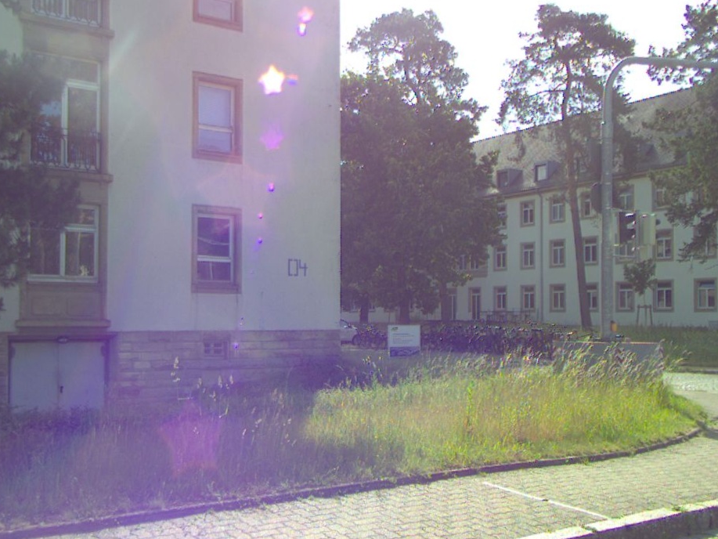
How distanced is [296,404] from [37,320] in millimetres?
10521

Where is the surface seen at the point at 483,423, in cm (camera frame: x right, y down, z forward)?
(133, 163, 870)

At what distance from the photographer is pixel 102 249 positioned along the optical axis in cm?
1854

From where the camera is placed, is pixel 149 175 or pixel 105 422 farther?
pixel 149 175

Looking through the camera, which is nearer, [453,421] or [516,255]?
[453,421]

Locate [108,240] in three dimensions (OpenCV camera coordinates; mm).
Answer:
(-6275, -715, 18648)

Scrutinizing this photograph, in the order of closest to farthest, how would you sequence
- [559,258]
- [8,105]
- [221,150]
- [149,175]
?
[8,105]
[149,175]
[221,150]
[559,258]

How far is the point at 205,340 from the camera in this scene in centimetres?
2040

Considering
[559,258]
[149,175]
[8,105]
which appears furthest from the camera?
[559,258]

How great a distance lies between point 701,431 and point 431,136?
29108mm

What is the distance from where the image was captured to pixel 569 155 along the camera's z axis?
51.6 meters

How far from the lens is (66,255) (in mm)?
21329

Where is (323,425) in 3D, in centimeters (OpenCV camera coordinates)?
(-40, 162, 837)

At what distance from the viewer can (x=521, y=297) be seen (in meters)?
69.2

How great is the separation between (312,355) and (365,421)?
14948 millimetres

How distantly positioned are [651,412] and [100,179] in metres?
13.4

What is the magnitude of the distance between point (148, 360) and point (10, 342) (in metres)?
3.44

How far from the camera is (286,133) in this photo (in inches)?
873

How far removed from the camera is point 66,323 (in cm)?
1789

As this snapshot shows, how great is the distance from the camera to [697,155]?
1098 inches

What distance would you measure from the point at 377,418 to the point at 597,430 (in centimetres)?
288

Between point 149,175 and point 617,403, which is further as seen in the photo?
point 149,175

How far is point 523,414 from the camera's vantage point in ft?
29.6
